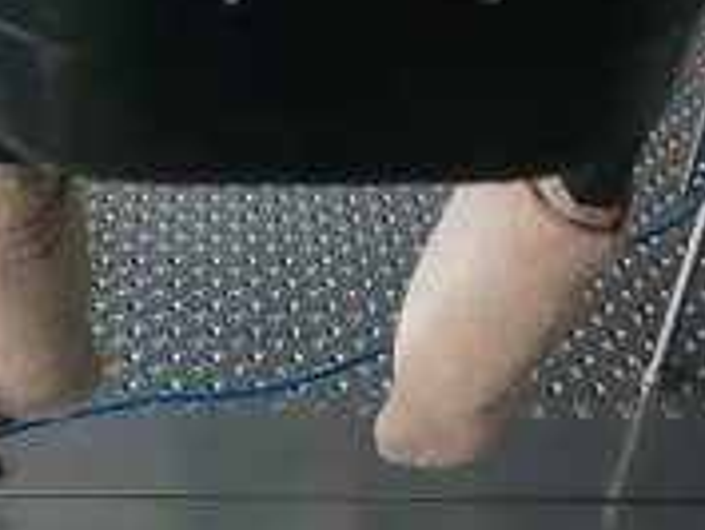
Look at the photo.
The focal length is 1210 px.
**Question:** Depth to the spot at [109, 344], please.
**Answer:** I'd estimate 585 mm.

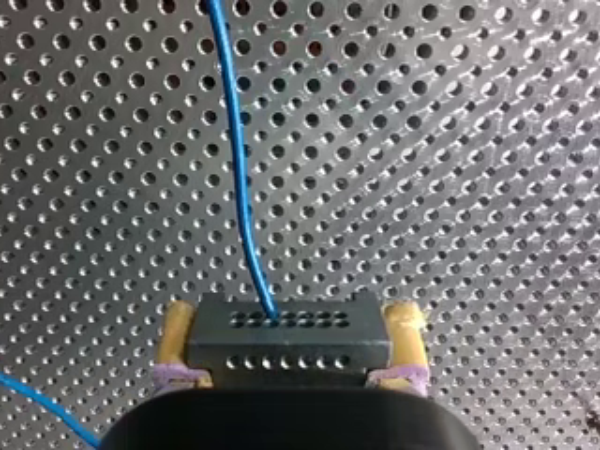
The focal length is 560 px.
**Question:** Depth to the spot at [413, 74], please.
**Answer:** I'd estimate 323 mm.

